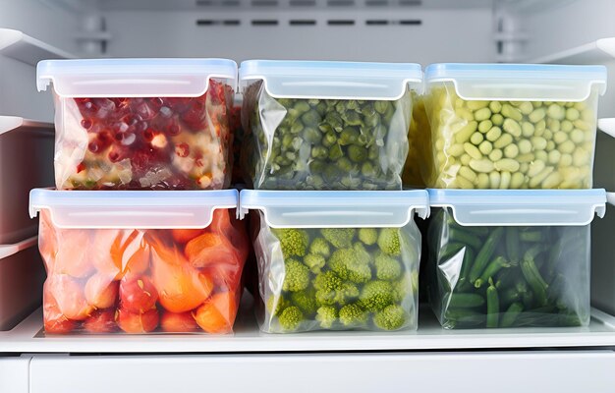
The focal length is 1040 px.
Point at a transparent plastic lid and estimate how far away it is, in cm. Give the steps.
Pixel: (132, 206)
Edge pixels: (29, 206), (236, 206)
Size in the image = 236 - 29 = 207 px
Physical size ≈ 15.8 cm
Distance = focal length * physical size / size in the image = 1040 * 15.8 / 207 = 79.4 cm
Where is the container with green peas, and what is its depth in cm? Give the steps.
Pixel: (512, 125)
Edge pixels: (431, 127), (594, 123)
Size in the image = sqrt((594 - 431)^2 + (127 - 123)^2) = 163 px
Physical size ≈ 12.8 cm
Distance = focal length * physical size / size in the image = 1040 * 12.8 / 163 = 81.7 cm
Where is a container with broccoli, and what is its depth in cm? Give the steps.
Pixel: (337, 258)
Edge pixels: (256, 254), (418, 262)
Size in the image = sqrt((418 - 256)^2 + (262 - 254)^2) = 162 px
Physical size ≈ 12.6 cm
Distance = focal length * physical size / size in the image = 1040 * 12.6 / 162 = 80.9 cm
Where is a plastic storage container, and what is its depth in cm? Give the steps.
Pixel: (140, 260)
Edge pixels: (42, 256), (243, 264)
Size in the image = sqrt((243 - 42)^2 + (264 - 256)^2) = 201 px
Physical size ≈ 15.5 cm
Distance = focal length * physical size / size in the image = 1040 * 15.5 / 201 = 80.2 cm
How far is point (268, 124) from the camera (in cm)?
80.1
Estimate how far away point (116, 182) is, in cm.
79.9
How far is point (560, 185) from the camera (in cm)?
82.8
